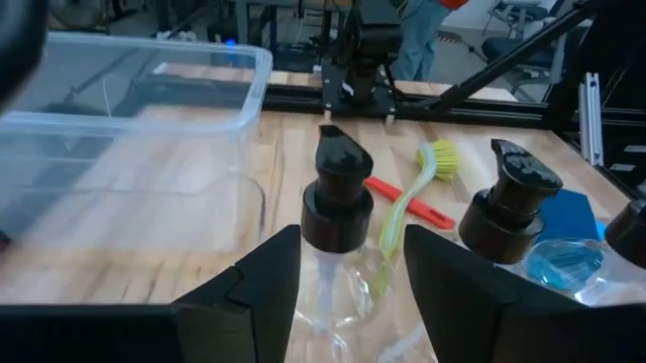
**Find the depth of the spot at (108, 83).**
Approximately 36.7 cm

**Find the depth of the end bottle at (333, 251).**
Approximately 14.0 cm

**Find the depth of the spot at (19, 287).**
Approximately 27.3 cm

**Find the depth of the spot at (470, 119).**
Approximately 57.5 cm

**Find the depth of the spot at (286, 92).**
Approximately 58.9 cm

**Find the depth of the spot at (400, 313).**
Approximately 28.4 cm

